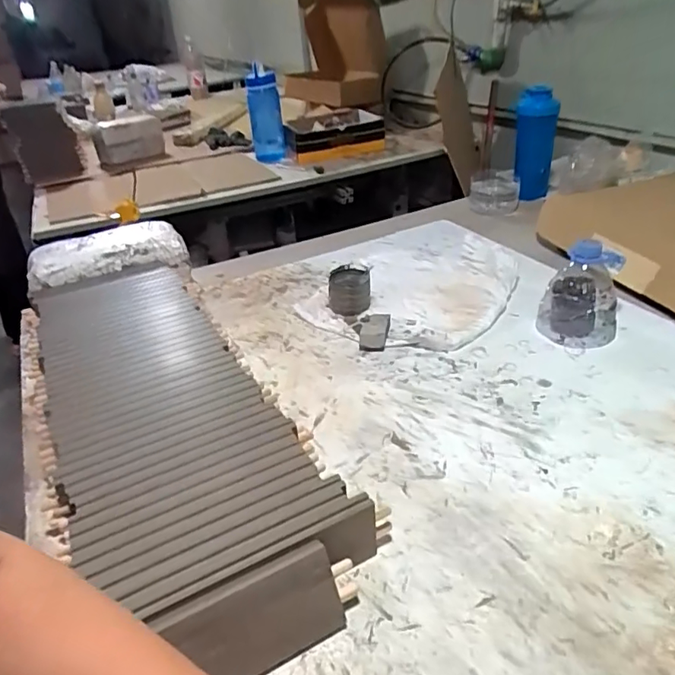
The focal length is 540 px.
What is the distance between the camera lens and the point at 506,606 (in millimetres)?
430

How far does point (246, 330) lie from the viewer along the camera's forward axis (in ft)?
2.84

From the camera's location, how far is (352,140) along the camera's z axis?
1866 millimetres

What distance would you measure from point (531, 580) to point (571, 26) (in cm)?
122.6

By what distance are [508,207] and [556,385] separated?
65.4 cm

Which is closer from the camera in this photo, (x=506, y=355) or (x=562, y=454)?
(x=562, y=454)

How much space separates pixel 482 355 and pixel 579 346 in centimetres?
13.2

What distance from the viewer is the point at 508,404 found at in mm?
636

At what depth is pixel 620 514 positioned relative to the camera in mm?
498

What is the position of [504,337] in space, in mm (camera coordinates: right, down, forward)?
(233, -1, 756)

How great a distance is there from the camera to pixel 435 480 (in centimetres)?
54.7

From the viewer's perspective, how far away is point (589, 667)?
0.39m

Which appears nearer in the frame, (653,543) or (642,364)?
(653,543)

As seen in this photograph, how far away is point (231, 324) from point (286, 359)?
0.16 meters

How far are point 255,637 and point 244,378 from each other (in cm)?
29.1

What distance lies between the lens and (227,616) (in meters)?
0.38

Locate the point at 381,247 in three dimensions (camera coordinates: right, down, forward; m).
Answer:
(0.089, -0.180, 1.081)

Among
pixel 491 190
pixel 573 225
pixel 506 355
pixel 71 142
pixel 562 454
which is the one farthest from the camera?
pixel 71 142

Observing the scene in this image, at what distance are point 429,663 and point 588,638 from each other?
0.403ft

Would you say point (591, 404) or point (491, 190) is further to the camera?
point (491, 190)

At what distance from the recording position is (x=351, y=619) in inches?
16.90

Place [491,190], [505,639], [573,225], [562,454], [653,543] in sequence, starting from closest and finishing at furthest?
[505,639] → [653,543] → [562,454] → [573,225] → [491,190]

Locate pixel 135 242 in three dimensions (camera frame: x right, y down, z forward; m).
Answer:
(-0.360, -0.169, 0.964)
